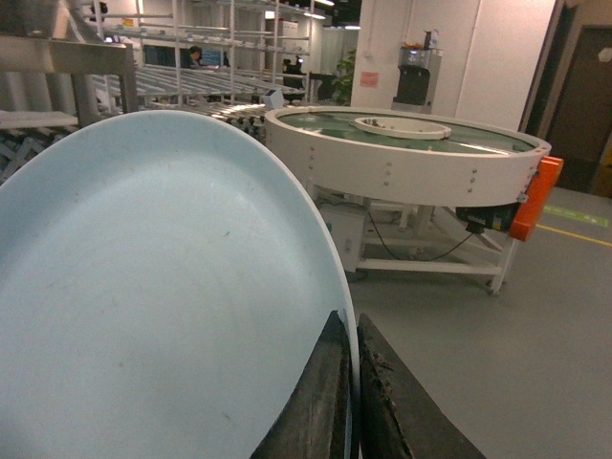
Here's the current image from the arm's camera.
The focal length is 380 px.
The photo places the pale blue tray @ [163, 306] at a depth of 13.2 cm.
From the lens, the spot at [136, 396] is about 12.5 cm away.
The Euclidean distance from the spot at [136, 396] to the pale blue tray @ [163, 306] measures 3.0 cm.
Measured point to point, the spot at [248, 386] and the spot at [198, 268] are 4.5 cm apart.
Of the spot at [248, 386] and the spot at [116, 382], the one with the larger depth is the spot at [116, 382].
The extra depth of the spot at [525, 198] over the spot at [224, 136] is 167.7 cm.
